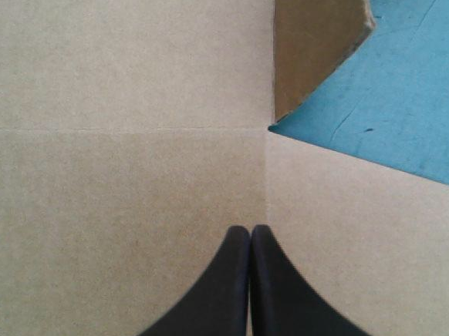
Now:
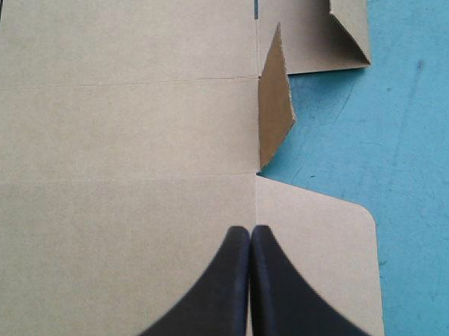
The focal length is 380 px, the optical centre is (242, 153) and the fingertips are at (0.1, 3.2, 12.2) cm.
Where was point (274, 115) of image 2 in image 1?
[312, 16]
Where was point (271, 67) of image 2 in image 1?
out of view
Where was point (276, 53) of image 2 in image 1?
out of view
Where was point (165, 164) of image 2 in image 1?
[105, 105]
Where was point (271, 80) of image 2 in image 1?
out of view
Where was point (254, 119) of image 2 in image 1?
[267, 21]
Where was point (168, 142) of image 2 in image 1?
[110, 63]
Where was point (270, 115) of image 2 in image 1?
[300, 16]
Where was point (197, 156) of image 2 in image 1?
[161, 92]
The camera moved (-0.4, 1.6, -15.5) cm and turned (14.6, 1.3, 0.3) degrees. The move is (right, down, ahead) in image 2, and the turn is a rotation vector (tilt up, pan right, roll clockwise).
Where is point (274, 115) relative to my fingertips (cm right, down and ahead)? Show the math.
Same point in image 1: (312, 16)
Lens distortion: small
Corrected for the turn = (312, 16) rotated by (-14.6, -1.3, -0.3) degrees = (299, 118)
Disparity in x = 299 - 274 = 25 px
Pixels from centre = 299 - 242 = 57 px
Depth = (focal length · move right - pixels from centre · move ahead) / disparity = (380 · (-0.4) - 57 · (-15.5)) / 25 = (-152 - (-883.5)) / 25 = 731.5 / 25 = 29.3 cm
Right of the camera = (x - centre x) · depth / focal length = (274 - 242) · 29.3 / 380 = 2.5 cm
Down from the camera = (y - centre y) · depth / focal length = (115 - 153) · 29.3 / 380 = -2.9 cm
Offset = (right, down, depth) - fingertips = (2.5, -2.9, 29.3) - (0.1, 3.2, 12.2) = (2.4, -6.1, 17.1) cm
If I closed now, would that point be between the fingertips? no
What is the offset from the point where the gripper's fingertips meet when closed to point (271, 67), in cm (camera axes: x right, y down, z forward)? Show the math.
Same point in image 1: out of view, so can't triangulate
Depth by eye ≈ 31.4 cm
Right of the camera = (x - centre x) · depth / focal length = (271 - 242) · 31.4 / 380 = 2.4 cm
Down from the camera = (y - centre y) · depth / focal length = (67 - 153) · 31.4 / 380 = -7.1 cm
Offset = (right, down, depth) - fingertips = (2.4, -7.1, 31.4) - (0.1, 3.2, 12.2) = (2.3, -10.3, 19.2) cm
If I closed now, would that point be between the fingertips? no
